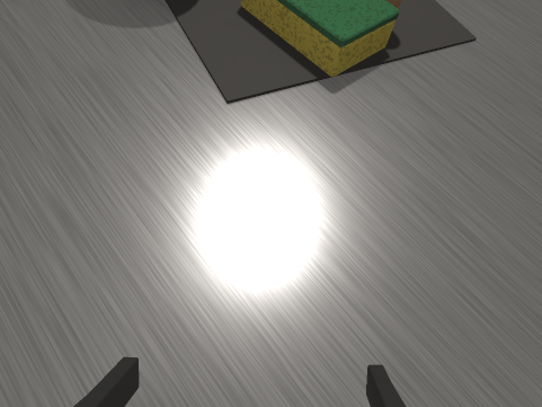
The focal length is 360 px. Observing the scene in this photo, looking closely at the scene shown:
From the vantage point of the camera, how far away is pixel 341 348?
0.530 feet

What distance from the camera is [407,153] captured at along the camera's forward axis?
232 millimetres

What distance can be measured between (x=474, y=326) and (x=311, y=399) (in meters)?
0.093

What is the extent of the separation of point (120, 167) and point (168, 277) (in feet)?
0.237

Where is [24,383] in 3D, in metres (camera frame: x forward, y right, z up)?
(0.144, -0.098, -0.072)

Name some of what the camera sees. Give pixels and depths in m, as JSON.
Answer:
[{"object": "sponge", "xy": [317, 9], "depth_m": 0.250}]

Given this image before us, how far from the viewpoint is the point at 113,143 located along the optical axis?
0.697ft

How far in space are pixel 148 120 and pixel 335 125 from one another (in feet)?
0.387

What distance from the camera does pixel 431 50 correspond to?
295 mm

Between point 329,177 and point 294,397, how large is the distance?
12.2cm

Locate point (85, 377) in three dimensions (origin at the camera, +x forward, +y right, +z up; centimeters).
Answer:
(14.7, -7.6, -7.1)

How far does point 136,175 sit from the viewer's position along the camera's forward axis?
7.97 inches

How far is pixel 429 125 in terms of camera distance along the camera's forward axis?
24.9 cm

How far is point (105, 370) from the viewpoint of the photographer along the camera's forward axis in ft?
0.488

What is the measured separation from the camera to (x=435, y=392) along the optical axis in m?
0.154
